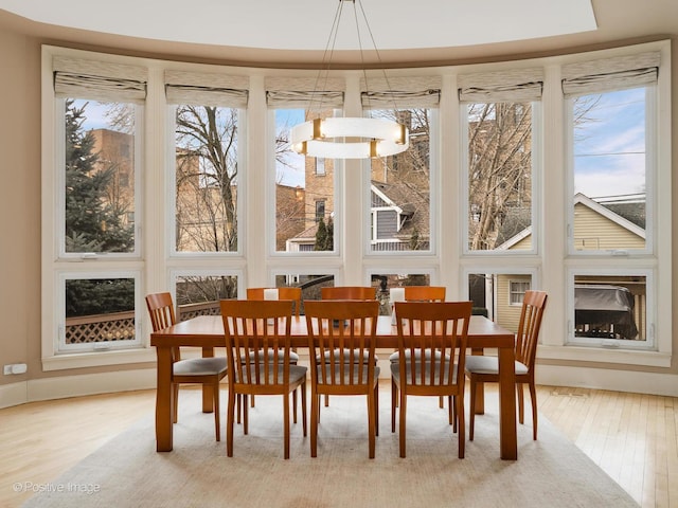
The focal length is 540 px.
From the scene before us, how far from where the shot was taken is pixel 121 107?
15.5 ft

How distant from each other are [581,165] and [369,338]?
286 centimetres

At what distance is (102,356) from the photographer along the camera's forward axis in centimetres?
455

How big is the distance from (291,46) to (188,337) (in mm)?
2738

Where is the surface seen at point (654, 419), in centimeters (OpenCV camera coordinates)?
(218, 115, 376)

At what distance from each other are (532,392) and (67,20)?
4179 mm

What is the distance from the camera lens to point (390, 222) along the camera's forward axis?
16.7 feet

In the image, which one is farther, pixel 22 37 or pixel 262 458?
pixel 22 37

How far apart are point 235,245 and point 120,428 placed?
195 centimetres

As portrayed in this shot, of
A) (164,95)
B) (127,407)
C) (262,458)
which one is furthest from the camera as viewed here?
(164,95)

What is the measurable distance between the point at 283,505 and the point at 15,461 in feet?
5.27

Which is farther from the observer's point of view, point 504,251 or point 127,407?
point 504,251

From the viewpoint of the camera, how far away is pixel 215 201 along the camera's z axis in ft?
16.3

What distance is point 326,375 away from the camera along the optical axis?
3.12m

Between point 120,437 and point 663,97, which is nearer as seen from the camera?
point 120,437

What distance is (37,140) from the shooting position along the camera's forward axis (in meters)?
4.35

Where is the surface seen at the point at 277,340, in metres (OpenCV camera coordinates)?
(-0.33, 0.46, 2.92)

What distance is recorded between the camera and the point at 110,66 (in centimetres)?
461

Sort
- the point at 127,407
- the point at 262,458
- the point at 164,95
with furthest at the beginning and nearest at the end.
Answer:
the point at 164,95 > the point at 127,407 > the point at 262,458

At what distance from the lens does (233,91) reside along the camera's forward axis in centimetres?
494

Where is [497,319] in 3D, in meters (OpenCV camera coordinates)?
(1.43, 0.59, 4.93)

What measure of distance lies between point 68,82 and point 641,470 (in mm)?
4848

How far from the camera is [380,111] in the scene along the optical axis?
5.13 m
